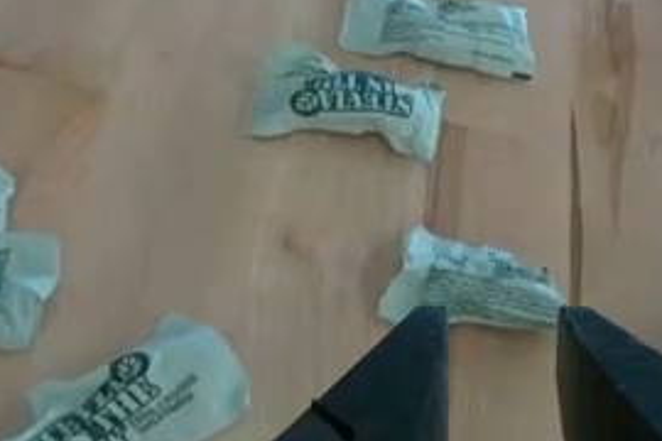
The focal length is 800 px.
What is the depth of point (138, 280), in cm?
19.1
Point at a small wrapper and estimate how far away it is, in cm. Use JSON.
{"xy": [118, 417], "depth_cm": 17.2}
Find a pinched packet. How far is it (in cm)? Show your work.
Location: (315, 96)
Edge pixels: (259, 88), (441, 114)
Size in pixels = sqrt((441 - 259)^2 + (114 - 88)^2) = 184 px
Real size: about 5.1 cm
Depth = focal length * real size / size in pixels = 800 * 5.1 / 184 = 22.2 cm
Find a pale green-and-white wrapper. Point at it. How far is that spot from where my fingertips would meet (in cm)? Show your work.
Where the fingertips would meet: pixel (521, 349), depth: about 10.9 cm
Pale green-and-white wrapper: pixel (474, 280), depth: about 20.4 cm
Forward = object depth - fingertip depth = 20.4 - 10.9 = 9.5 cm
Right of the fingertips: about -0.3 cm
Down from the fingertips: about -0.1 cm
Distance = sqrt(forward^2 + right^2 + down^2) = sqrt(9.5^2 + (-0.3)^2 + (-0.1)^2) = 9.5 cm
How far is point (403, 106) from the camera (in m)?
0.219
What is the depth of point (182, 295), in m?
0.193
